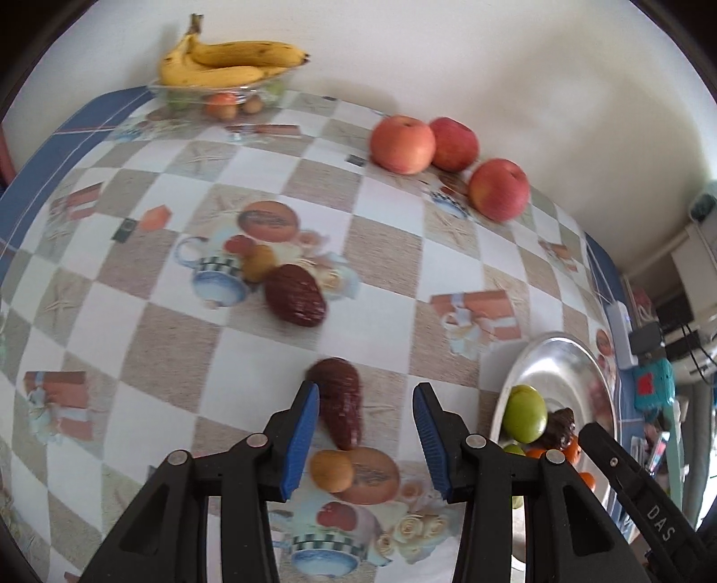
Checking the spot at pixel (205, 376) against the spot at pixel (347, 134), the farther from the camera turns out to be the spot at pixel (347, 134).
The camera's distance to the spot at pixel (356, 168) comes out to 25 cm.
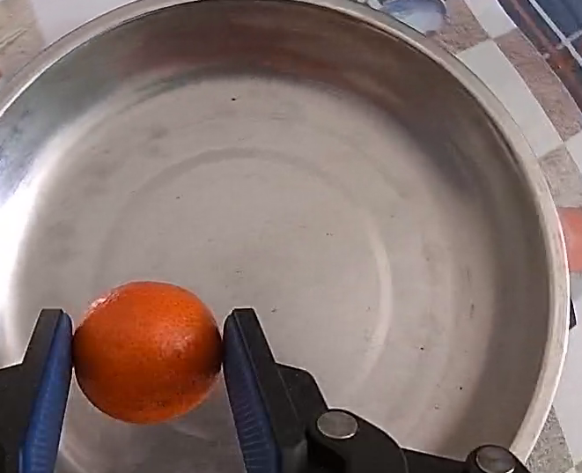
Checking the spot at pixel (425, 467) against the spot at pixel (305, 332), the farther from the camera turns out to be the spot at pixel (305, 332).
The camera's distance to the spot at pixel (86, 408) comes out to 18 cm.
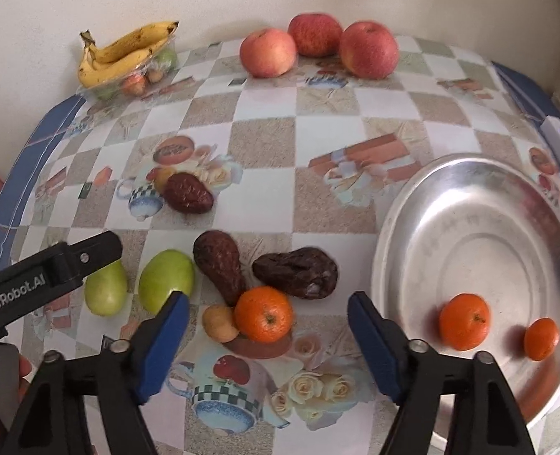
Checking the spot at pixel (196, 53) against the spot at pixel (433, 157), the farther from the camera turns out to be the spot at pixel (196, 53).
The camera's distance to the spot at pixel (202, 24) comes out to 33 cm.
